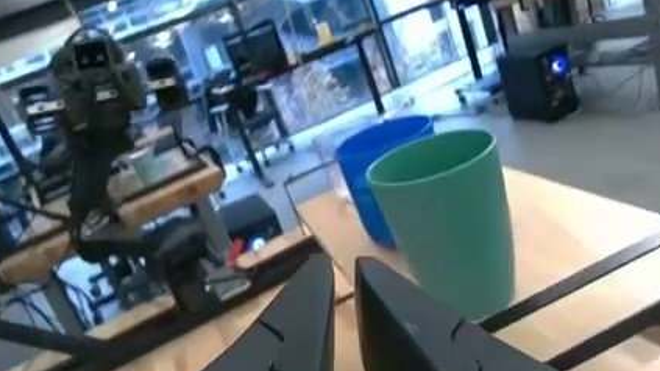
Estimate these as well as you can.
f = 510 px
[request] Please compare the surface at 548,114 and the green cup and say which is nearer to the camera. Return JSON.
[reply] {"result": "green cup"}
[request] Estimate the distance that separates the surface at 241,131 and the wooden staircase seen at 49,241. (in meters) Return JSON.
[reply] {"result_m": null}
